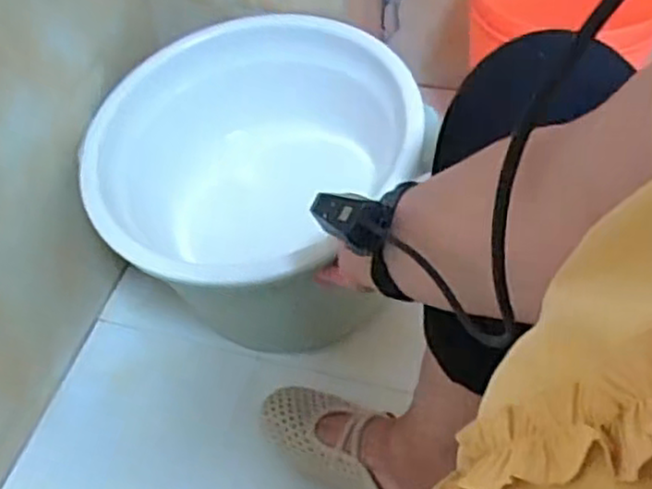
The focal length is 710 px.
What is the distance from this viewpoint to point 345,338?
90.3 cm

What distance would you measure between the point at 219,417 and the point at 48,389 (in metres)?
0.218

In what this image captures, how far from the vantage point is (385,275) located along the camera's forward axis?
53.1 centimetres

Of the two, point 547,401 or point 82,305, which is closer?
point 547,401

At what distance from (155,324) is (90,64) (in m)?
0.347

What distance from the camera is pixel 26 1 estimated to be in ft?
2.425

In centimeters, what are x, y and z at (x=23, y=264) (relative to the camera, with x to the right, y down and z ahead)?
(-34.5, 2.3, 80.5)

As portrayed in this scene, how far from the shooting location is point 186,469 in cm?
82.3

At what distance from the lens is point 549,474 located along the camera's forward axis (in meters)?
0.196

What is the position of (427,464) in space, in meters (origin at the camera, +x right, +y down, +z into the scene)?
(0.098, 0.212, 0.687)

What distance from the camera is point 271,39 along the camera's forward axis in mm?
921

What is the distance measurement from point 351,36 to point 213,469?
0.546 meters

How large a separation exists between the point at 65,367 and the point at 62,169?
256mm

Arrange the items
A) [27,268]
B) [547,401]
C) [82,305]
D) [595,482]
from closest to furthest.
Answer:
1. [595,482]
2. [547,401]
3. [27,268]
4. [82,305]

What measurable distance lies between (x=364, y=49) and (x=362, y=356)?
1.252 feet

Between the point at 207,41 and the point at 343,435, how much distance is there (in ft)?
1.719

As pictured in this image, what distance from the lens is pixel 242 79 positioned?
944 millimetres

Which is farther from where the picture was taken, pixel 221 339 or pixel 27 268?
pixel 221 339

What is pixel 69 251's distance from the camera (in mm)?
874

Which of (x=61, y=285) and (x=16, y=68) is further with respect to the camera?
(x=61, y=285)

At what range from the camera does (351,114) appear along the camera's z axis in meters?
0.929

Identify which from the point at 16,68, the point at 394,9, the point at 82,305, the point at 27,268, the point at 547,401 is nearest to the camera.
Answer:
the point at 547,401

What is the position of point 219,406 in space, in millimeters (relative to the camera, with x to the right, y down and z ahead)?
(-132, 200, 876)
